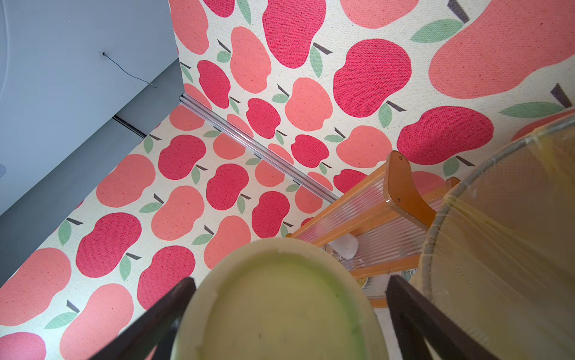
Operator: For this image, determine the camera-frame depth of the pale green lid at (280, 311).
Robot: 8 centimetres
